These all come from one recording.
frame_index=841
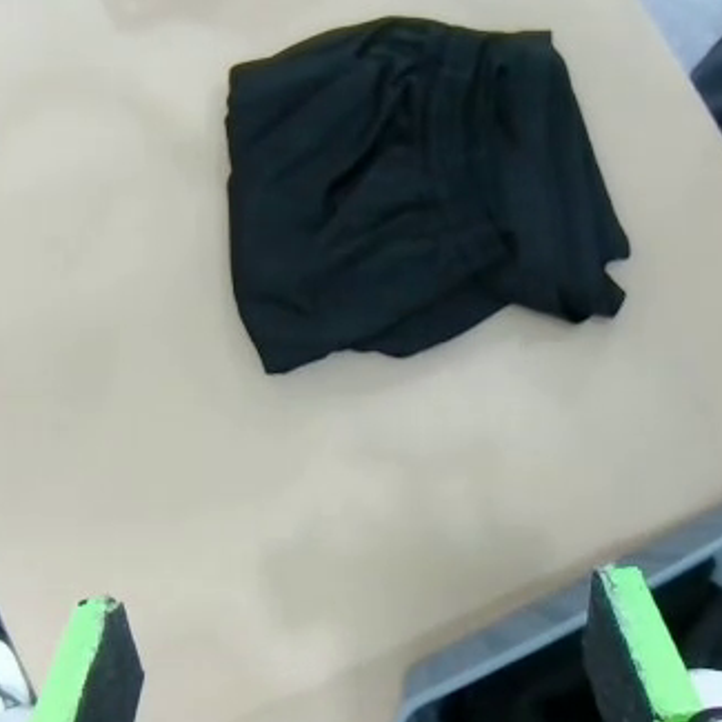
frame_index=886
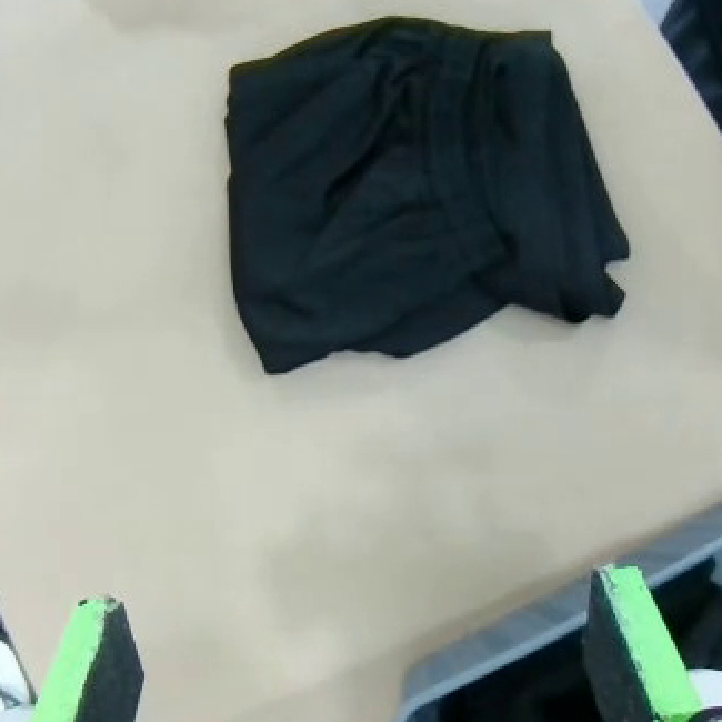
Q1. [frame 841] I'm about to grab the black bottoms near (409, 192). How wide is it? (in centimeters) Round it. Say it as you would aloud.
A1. twenty-four centimetres

